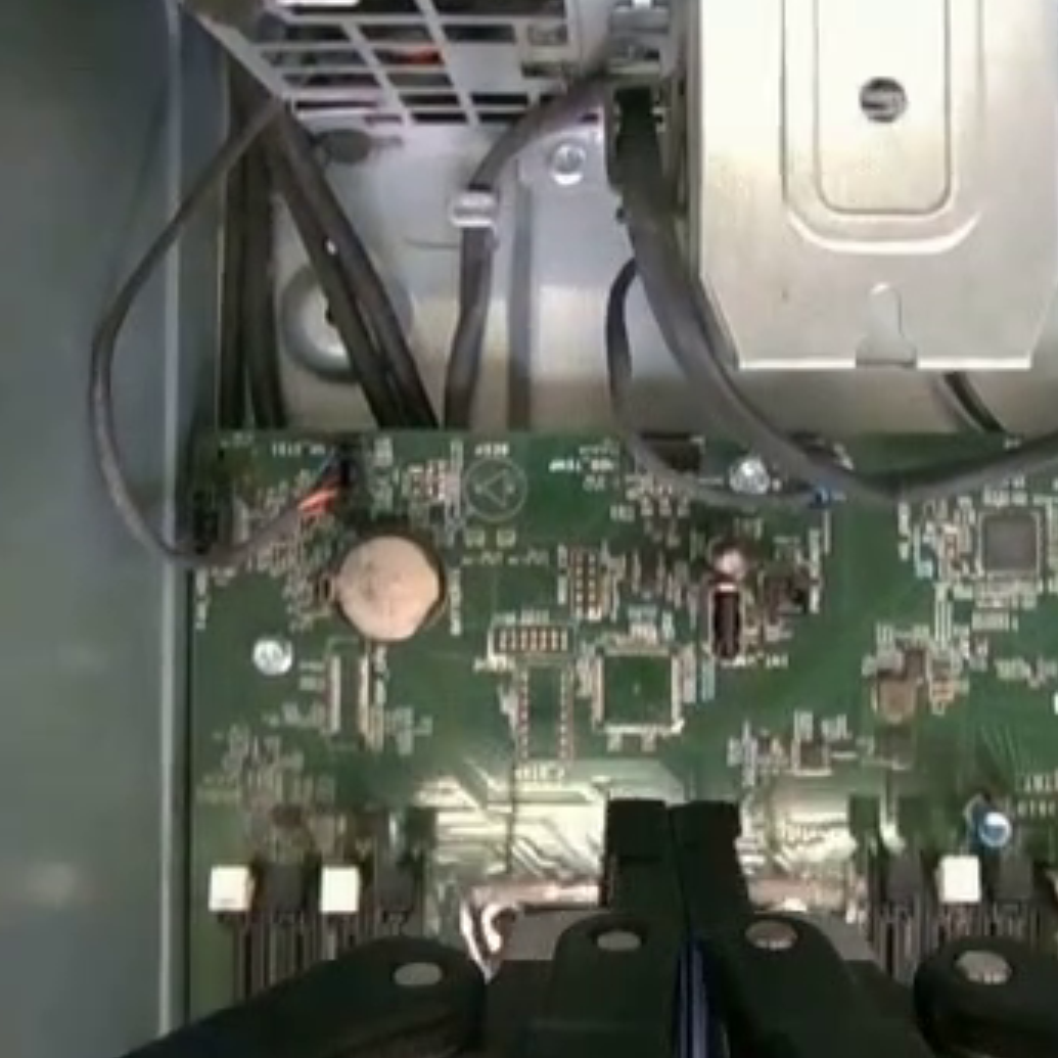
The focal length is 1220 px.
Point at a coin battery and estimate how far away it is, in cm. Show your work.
Location: (387, 584)
Opposite edges: (350, 623), (426, 547)
Size in the image = √((426 - 350)² + (623 - 547)²) = 107 px
Physical size ≈ 2.1 cm
Depth = focal length · physical size / size in the image = 1220 · 2.1 / 107 = 23.9 cm
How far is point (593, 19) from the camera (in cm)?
18.3
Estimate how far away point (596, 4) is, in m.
0.177
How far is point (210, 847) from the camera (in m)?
0.239
